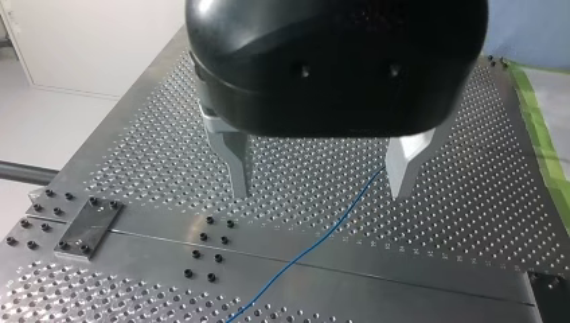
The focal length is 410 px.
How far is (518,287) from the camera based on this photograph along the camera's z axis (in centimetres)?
54.7

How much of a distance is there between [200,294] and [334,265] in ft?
0.58

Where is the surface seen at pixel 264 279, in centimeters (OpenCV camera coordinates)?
(-3.3, 13.6, 52.8)

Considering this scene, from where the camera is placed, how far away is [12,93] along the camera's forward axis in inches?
78.76

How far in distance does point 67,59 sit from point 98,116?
29.6 centimetres

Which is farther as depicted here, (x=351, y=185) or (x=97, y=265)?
(x=351, y=185)

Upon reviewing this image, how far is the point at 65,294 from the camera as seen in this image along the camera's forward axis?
49.4 cm

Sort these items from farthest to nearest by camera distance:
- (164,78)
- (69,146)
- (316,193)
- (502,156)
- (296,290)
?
(69,146), (164,78), (502,156), (316,193), (296,290)

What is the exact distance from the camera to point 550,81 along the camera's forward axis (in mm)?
977

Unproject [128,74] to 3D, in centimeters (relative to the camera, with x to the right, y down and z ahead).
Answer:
(-74.1, -45.7, 188.2)

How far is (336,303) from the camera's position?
1.674ft

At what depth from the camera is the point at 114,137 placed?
71.0 centimetres

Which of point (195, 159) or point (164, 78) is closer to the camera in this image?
point (195, 159)

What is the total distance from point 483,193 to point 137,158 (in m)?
0.57

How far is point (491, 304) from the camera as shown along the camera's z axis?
1.723 ft

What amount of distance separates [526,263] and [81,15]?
6.106 feet

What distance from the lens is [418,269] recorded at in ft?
1.82

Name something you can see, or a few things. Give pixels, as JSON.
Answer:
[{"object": "blue cable", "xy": [316, 245]}]
